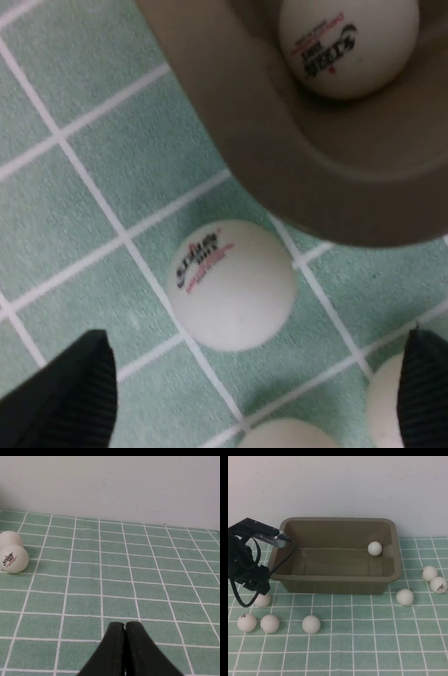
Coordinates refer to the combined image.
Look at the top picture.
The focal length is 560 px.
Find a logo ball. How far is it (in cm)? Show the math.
Pixel: (232, 284)
Endpoints: (180, 246), (284, 324)
Size in pixels = sqrt((284 - 180)^2 + (324 - 246)^2) = 130 px
Actual size: about 3.9 cm
Depth = focal length * actual size / size in pixels = 560 * 3.9 / 130 = 16.8 cm
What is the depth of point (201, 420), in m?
0.20
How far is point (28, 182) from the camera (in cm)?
19.2
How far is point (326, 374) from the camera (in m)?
0.20
